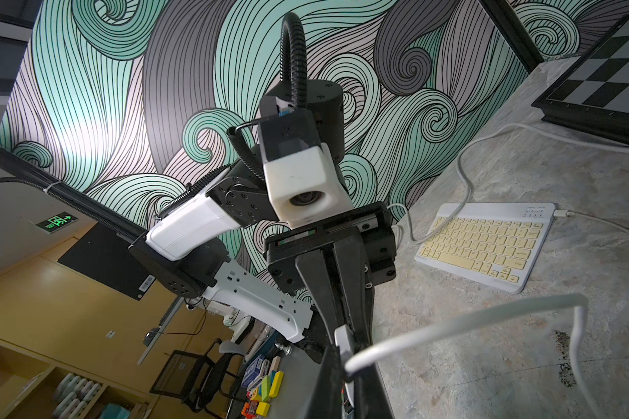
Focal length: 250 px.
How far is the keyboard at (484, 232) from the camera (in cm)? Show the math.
Actual span ≈ 14.7 cm
Edges: (469, 279), (495, 203)
Span in the image = √((495 - 469)² + (279 - 203)²) = 80 px
Depth = focal length × actual span / span in the image = 250 × 14.7 / 80 = 45.9 cm
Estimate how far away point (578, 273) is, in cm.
31.5
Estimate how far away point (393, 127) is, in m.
0.690
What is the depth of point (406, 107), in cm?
67.2
